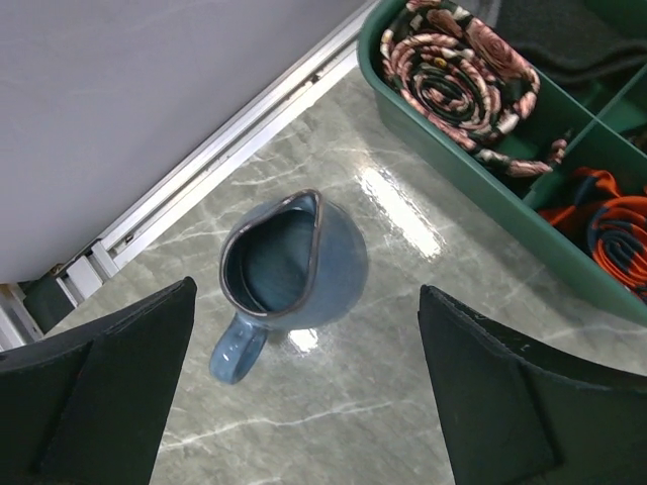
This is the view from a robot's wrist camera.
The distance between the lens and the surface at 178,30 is 224 mm.
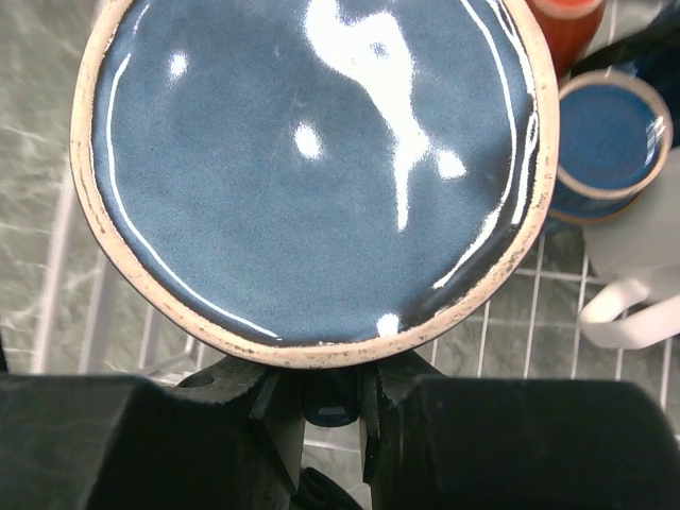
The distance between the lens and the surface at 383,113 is 80 mm.
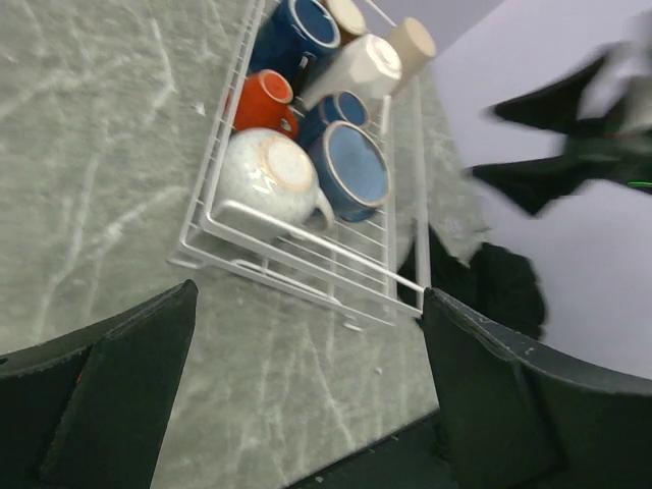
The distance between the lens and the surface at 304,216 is 349 mm.
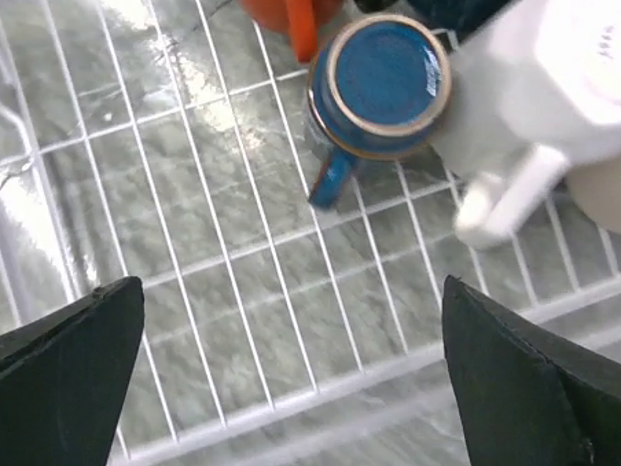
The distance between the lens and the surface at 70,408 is 105 mm.
